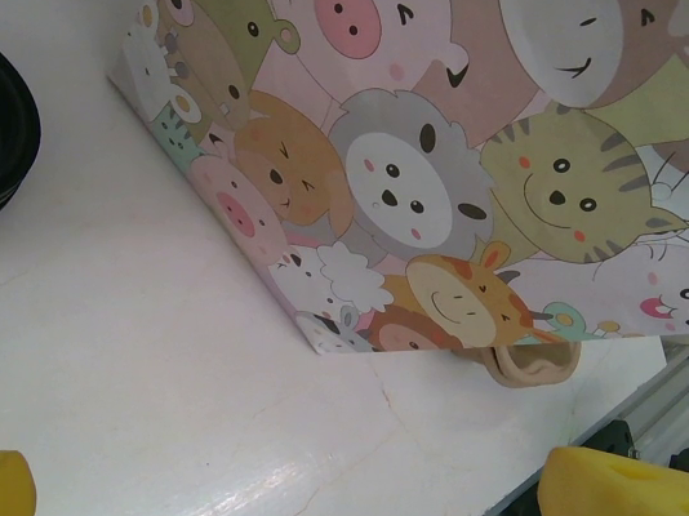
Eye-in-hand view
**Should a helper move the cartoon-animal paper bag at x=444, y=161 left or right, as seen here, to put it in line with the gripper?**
left

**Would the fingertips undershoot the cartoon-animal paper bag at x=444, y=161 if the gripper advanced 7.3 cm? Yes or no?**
yes

